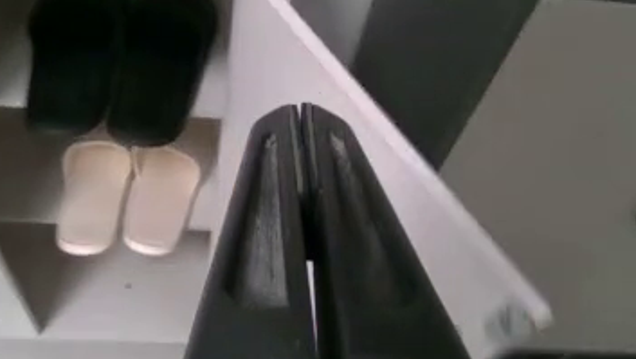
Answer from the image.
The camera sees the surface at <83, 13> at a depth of 0.512 m.
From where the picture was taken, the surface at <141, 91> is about 0.531 m away.
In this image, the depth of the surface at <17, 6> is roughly 0.544 m.
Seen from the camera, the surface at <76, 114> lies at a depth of 0.513 m.
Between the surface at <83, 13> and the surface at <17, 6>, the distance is 0.090 m.
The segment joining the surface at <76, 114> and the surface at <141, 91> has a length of 0.062 m.
